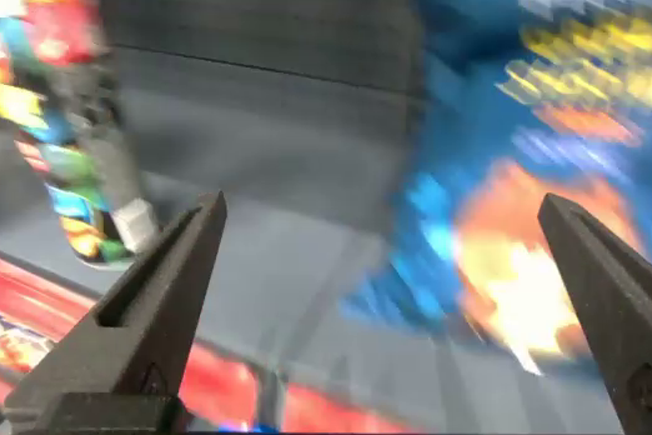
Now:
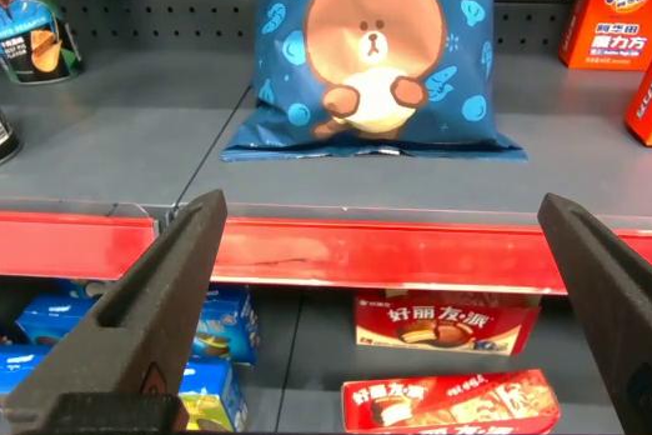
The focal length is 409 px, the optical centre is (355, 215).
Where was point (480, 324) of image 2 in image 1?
out of view
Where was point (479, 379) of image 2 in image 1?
out of view
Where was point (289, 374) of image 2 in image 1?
out of view
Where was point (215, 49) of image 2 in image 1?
[356, 139]
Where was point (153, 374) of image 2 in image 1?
on the gripper
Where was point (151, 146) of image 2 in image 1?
[275, 271]
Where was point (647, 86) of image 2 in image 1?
out of view
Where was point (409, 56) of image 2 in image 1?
hidden
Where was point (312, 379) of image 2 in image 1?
out of view
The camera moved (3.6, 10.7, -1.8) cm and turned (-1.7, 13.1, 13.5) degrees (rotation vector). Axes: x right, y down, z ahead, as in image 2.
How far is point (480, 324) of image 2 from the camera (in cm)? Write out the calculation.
In image 1: out of view, so can't triangulate
Depth ≈ 59.7 cm
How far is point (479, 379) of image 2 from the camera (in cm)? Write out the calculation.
In image 1: out of view, so can't triangulate
Depth ≈ 49.2 cm
